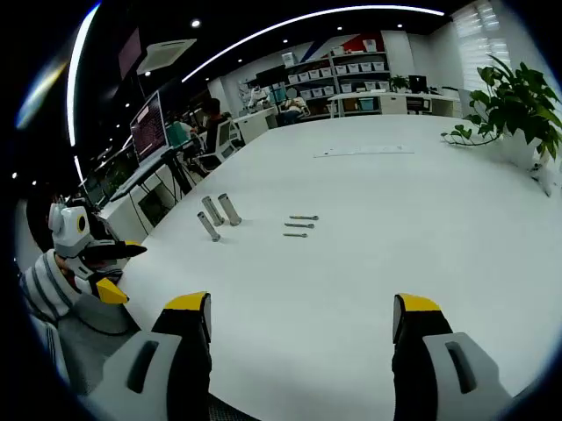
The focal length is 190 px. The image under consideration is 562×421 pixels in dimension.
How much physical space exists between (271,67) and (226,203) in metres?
5.82

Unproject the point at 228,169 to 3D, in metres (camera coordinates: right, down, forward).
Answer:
(-0.243, -0.171, 0.664)

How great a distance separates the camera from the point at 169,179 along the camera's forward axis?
64.90 inches

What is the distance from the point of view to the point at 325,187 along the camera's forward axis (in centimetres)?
38.0

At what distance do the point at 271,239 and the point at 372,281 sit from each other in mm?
168

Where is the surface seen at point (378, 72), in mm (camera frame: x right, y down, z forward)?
(2144, -3590, 3292)

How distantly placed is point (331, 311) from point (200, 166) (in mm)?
2326

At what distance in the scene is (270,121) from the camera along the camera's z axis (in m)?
3.51

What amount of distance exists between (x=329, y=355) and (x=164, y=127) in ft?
2.48

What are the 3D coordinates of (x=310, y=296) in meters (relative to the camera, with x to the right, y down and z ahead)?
(0.020, 0.095, 0.202)

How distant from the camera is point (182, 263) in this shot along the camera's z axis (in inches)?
12.08

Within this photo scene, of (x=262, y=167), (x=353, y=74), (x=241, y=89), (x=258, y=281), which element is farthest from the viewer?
(x=241, y=89)

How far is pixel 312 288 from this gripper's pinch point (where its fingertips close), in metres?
0.09

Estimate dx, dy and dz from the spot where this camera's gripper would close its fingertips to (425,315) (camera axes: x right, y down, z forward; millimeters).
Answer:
(65, -9, -58)

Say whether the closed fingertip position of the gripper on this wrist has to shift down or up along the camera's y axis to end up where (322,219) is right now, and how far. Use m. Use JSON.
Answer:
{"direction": "up", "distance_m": 0.054}

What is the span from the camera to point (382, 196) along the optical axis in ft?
1.00

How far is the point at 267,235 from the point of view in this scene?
30.8 centimetres

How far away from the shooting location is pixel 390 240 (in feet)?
0.75

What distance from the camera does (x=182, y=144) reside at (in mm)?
1514

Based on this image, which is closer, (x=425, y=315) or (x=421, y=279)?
(x=425, y=315)

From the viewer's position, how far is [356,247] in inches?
9.42

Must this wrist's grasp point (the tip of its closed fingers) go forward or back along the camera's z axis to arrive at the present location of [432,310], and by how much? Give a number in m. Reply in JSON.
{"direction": "back", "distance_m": 0.055}

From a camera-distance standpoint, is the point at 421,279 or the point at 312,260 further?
the point at 312,260

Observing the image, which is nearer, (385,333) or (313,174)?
(385,333)

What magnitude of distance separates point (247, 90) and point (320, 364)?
20.414 ft

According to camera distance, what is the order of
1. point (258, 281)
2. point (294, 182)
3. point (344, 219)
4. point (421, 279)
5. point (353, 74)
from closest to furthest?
point (421, 279) → point (258, 281) → point (344, 219) → point (294, 182) → point (353, 74)

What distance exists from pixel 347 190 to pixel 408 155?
23.3 centimetres
